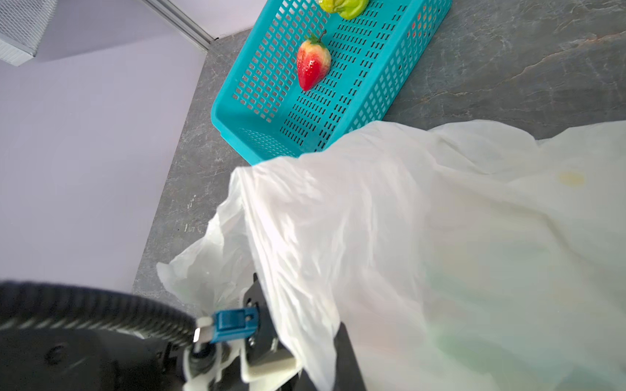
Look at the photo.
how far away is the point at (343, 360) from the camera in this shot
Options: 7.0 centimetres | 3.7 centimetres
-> 7.0 centimetres
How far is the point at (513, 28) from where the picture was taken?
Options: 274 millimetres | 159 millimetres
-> 274 millimetres
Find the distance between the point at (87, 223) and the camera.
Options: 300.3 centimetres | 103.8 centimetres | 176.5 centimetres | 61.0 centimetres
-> 61.0 centimetres
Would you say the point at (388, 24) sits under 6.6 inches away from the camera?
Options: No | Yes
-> No
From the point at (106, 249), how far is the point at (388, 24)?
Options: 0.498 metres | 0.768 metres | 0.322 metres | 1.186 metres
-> 0.768 metres
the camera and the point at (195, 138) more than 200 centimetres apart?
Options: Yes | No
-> No
